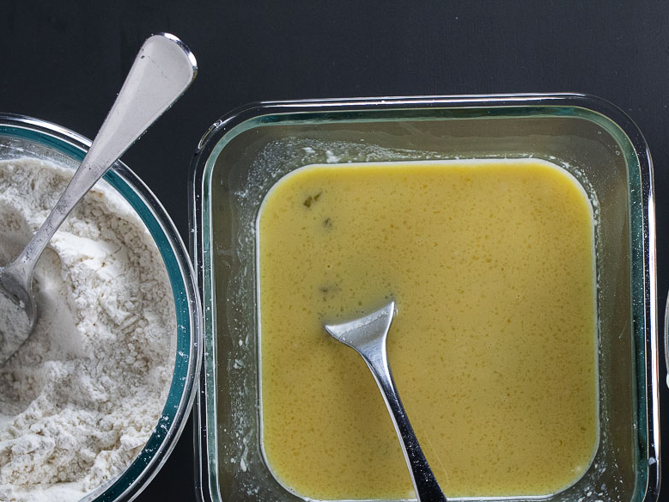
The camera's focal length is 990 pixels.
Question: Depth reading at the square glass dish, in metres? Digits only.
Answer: 0.361

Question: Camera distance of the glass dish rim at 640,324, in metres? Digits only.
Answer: 0.343

